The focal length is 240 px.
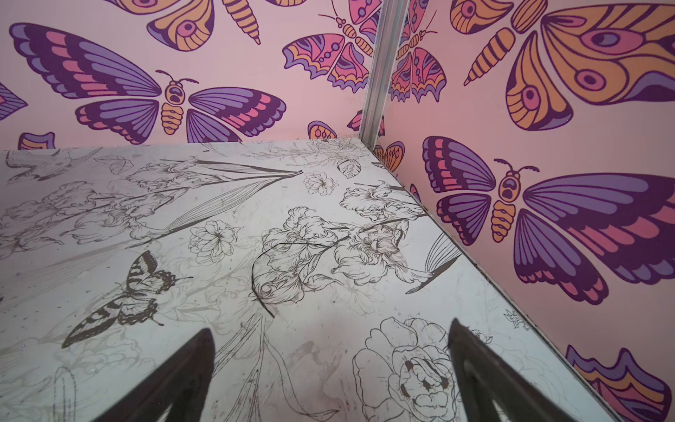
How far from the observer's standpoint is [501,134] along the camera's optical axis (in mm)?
305

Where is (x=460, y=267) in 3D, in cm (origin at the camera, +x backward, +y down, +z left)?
(-28.8, 7.0, -15.7)

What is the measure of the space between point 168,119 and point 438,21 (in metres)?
0.490

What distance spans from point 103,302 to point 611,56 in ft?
1.613

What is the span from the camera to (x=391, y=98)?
51.3 cm

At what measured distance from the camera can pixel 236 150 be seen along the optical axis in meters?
0.439

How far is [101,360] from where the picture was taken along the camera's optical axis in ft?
0.585

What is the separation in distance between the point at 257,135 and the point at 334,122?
0.575ft

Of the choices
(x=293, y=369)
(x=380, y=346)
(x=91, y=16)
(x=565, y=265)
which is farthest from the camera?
(x=91, y=16)

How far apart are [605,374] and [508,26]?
0.365m

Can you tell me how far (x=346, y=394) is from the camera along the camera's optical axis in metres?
0.180

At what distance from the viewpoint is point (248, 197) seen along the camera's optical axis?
1.123 ft

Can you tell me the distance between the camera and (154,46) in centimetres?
37.9

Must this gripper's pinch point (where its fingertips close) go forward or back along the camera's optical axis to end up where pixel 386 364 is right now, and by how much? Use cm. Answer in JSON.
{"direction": "forward", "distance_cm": 10.4}

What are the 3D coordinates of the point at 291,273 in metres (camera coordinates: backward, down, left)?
(-0.255, 0.068, 0.042)

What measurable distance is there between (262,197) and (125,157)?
240mm

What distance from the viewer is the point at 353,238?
1.000 feet

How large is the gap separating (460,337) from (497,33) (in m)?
0.359

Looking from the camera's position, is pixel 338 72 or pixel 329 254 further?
pixel 338 72

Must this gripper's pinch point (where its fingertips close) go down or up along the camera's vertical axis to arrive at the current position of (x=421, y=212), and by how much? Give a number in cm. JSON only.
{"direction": "up", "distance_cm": 4.0}

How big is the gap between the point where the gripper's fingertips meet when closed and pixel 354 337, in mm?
135

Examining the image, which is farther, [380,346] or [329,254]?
[329,254]

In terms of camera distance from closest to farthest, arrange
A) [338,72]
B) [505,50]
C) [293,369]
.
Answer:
[293,369] < [505,50] < [338,72]

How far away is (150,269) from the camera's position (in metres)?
0.239

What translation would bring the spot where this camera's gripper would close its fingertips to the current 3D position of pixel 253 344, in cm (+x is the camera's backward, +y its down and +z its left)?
(-10.4, 5.8, 6.4)

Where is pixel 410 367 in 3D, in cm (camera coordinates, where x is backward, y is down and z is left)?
(-20.0, 12.7, -6.7)
